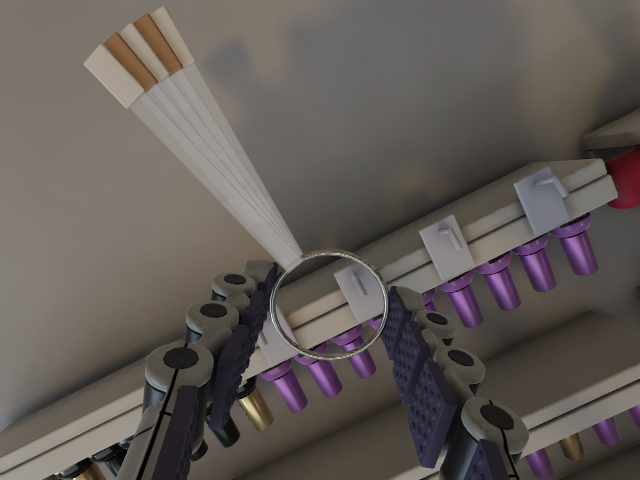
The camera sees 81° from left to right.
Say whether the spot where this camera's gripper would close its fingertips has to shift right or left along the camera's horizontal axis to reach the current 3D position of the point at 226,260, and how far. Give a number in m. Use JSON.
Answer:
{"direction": "left", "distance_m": 0.090}

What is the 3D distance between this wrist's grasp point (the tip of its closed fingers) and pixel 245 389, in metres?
0.18

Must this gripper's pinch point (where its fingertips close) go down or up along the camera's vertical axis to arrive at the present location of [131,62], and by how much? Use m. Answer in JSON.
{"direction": "up", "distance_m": 0.091}

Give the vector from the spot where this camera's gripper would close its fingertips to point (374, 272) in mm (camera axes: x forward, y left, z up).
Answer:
(4, -18, 17)

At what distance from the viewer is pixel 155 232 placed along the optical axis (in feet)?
1.12

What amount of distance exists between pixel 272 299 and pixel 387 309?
4.8 centimetres

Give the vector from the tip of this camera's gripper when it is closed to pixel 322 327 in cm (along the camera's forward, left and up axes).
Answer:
(12.0, 0.2, -3.2)

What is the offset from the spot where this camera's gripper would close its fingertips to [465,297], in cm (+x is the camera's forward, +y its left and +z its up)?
(14.8, -11.0, -1.5)

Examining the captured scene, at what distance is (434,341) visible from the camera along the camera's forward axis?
0.12 meters

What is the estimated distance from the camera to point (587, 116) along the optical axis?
33.1 cm

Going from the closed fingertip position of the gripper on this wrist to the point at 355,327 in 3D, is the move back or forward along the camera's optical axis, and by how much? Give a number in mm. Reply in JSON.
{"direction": "forward", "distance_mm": 149}

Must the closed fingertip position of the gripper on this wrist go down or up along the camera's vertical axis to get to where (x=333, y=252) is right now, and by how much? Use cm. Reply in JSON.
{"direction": "up", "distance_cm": 2.5}

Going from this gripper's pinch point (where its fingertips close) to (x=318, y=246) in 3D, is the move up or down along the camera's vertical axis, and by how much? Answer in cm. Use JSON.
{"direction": "up", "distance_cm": 2.4}

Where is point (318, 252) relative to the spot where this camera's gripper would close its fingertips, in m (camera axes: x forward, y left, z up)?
(0.002, 0.004, 0.025)

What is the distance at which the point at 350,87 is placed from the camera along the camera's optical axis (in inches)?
12.72

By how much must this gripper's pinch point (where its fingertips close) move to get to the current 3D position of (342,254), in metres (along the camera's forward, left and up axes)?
(0.002, -0.005, 0.024)

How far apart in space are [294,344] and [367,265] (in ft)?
0.15

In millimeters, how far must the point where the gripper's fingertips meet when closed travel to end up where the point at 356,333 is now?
158

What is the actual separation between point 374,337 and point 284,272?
0.05 meters

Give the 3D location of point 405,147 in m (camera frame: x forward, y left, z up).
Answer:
(0.333, -0.076, 0.082)
